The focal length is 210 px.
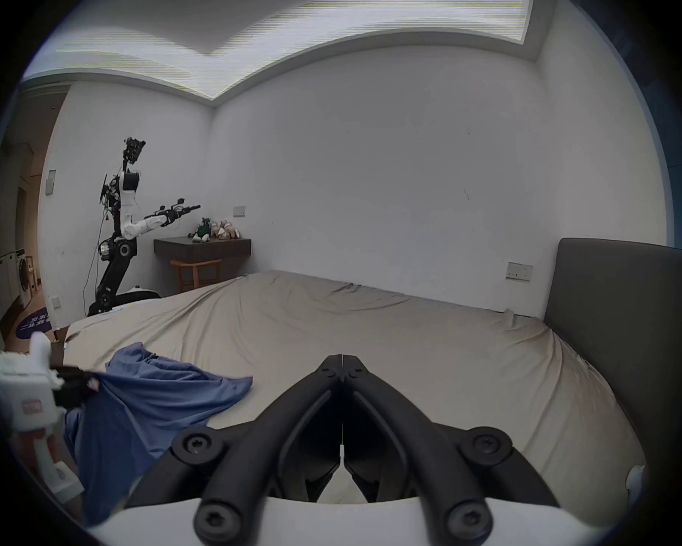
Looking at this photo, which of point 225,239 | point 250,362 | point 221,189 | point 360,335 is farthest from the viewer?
point 221,189

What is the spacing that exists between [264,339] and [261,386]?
0.749 ft

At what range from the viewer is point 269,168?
1535 mm

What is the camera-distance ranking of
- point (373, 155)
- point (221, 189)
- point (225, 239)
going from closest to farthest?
point (373, 155) < point (225, 239) < point (221, 189)

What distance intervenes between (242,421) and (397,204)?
1.241 metres

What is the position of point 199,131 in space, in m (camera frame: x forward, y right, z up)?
(1.696, -1.643, 1.634)

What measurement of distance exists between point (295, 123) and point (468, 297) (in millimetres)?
1764

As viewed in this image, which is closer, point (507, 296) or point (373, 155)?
point (507, 296)

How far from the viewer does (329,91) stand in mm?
1208

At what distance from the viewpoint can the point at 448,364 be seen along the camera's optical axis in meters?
0.560

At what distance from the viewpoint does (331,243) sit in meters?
1.412

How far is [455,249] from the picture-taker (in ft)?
3.581

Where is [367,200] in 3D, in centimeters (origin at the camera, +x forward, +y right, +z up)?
(125.9, 16.8, 45.4)

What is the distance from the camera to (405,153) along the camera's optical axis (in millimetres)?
1105

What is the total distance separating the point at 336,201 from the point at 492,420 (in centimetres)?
136.4

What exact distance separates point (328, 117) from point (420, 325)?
58.26 inches

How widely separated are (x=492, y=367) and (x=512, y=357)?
13.8cm

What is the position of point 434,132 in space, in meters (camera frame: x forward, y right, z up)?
(1.003, 0.567, 0.846)

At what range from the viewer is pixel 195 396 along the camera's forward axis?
0.330 meters

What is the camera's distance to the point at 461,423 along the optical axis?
1.087 feet

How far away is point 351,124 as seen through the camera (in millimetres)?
1202

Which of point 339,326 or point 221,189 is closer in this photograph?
point 339,326

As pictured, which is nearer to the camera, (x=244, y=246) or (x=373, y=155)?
(x=373, y=155)
